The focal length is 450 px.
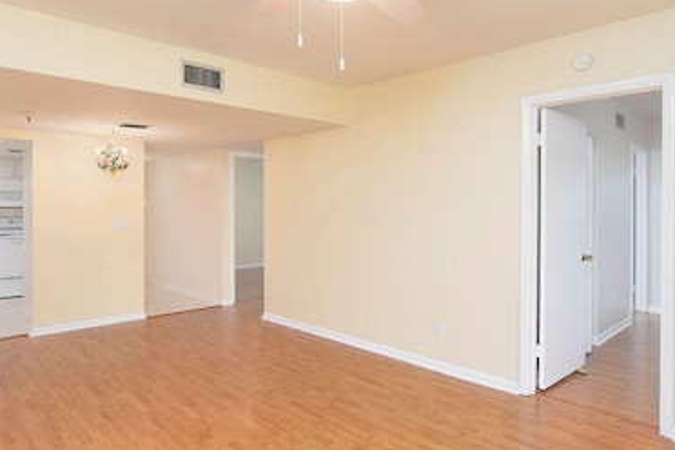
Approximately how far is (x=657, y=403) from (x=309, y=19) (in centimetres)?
358

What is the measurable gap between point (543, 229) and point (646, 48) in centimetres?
135

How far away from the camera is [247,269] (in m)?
9.94

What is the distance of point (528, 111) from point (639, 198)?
379 centimetres

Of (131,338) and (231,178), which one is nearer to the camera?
(131,338)

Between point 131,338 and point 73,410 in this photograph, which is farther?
point 131,338

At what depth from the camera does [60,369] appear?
4001mm

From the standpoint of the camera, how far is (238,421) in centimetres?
302

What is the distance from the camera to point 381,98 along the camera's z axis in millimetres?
4199

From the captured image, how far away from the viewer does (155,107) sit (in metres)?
3.64

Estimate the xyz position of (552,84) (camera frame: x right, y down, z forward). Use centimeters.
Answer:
(153, -101, 310)

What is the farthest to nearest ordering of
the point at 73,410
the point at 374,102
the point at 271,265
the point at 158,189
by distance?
the point at 158,189
the point at 271,265
the point at 374,102
the point at 73,410

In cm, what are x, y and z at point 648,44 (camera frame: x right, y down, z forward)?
(193, -113, 269)

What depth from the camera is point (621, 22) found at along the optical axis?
2.77 meters

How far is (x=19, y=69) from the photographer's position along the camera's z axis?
2617 mm

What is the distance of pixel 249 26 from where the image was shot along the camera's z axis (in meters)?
2.81

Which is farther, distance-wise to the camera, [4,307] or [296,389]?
[4,307]

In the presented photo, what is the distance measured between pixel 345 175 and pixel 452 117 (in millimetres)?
1344

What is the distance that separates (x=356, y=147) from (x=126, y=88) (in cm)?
220

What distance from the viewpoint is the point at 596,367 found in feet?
13.0

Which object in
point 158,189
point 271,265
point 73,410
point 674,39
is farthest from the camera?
point 158,189

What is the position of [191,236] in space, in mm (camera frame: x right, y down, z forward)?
(-2316, 159, 7136)

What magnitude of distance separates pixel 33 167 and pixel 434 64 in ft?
14.4
